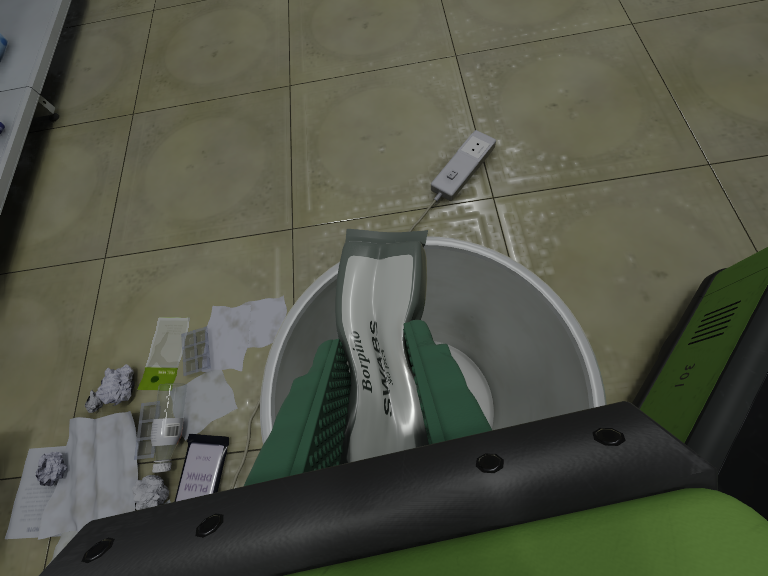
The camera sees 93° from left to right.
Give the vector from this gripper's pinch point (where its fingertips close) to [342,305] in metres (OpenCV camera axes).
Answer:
(-0.019, -0.023, 0.010)

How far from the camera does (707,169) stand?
2.754 ft

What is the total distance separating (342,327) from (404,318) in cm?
3.2

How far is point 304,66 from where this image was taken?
43.81 inches

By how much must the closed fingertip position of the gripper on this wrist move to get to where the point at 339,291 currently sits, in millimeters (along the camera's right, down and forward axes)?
(-21, -31, 15)

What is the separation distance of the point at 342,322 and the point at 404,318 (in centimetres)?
3.2

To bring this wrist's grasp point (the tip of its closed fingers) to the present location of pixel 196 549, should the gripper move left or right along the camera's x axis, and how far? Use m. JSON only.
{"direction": "left", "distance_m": 0.027}

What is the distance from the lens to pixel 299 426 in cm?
10.8

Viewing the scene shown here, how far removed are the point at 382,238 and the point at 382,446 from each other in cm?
12.1

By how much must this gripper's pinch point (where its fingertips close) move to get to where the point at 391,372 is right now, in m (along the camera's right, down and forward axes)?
(0.007, 0.009, -0.005)

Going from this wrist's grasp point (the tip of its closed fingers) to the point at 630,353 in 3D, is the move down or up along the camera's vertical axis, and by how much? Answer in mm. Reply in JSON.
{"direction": "down", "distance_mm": 97}

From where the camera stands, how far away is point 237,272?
87.9 cm

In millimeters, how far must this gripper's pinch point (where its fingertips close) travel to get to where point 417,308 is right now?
31

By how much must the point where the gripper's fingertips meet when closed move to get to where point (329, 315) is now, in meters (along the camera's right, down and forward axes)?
(-0.070, 0.004, 0.302)

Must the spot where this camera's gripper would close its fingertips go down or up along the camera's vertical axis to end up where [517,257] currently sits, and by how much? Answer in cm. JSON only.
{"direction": "up", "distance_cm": 10.1}

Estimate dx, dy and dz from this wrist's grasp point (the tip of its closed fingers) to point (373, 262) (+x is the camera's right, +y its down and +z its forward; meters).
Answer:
(-0.003, -0.047, 0.028)

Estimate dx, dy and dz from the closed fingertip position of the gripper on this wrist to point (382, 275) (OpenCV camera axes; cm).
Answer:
(0.3, -3.9, 2.2)

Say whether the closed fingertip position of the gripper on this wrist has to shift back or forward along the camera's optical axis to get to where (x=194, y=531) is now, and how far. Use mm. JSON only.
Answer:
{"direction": "back", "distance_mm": 119}

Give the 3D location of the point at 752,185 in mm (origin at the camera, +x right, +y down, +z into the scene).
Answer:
(829, -230, 813)

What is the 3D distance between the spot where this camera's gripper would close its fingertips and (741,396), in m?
0.507
